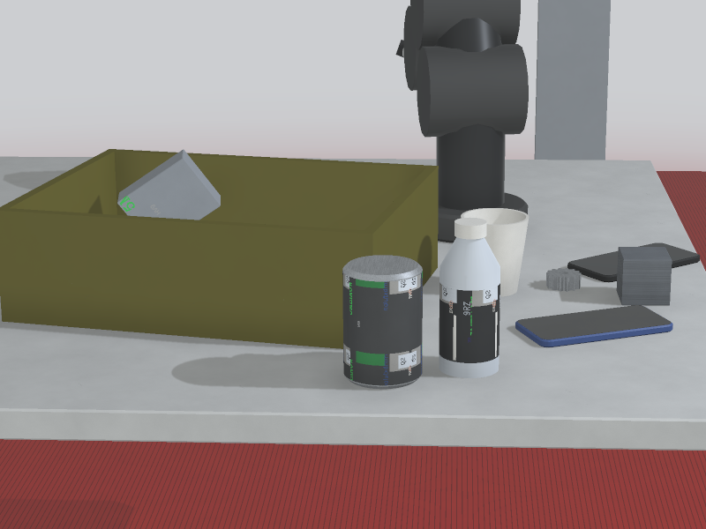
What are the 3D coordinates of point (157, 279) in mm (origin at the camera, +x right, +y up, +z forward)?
(-197, -16, 1683)

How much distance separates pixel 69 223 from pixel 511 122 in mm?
586

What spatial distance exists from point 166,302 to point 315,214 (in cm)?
29.9

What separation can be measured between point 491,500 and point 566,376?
1.836 metres

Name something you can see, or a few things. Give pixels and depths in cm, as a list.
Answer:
- cube [643, 276]: 176.9 cm
- can [382, 321]: 152.0 cm

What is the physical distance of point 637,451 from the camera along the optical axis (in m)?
3.601

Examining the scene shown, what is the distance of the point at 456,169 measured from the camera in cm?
202.3

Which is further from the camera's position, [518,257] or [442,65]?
[442,65]

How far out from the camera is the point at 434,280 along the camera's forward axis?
73.67 inches

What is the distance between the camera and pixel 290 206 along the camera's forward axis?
1.936 metres

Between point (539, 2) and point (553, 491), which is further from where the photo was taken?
point (539, 2)

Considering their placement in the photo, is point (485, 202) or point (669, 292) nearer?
point (669, 292)

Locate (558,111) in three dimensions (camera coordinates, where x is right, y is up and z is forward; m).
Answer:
(0.492, 0.367, 4.007)

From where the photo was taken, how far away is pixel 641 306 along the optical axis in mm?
1749

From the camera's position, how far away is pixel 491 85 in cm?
198.1

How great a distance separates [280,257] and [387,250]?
112mm

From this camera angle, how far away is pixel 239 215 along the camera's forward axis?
195.5 cm

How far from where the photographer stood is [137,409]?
1.498 metres
